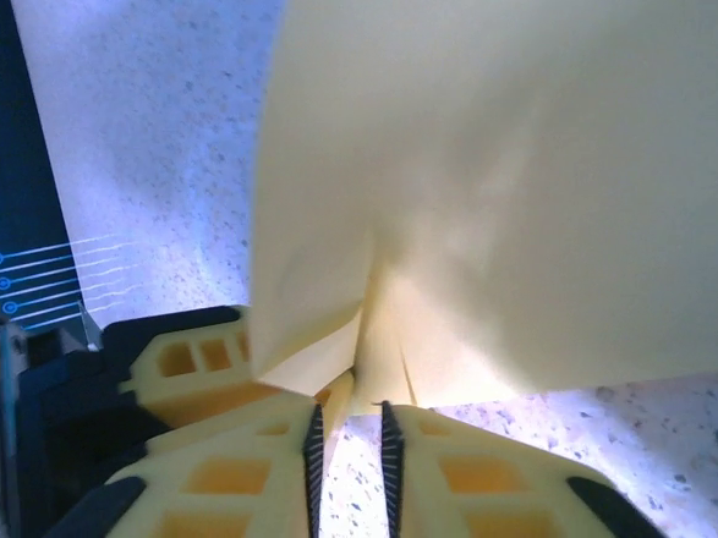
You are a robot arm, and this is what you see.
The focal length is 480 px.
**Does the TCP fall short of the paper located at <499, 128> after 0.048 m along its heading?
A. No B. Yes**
A

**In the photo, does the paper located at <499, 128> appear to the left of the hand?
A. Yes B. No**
B

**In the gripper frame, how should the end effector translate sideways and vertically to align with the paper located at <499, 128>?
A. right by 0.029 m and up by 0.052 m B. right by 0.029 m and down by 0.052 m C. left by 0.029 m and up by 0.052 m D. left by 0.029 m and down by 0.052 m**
A

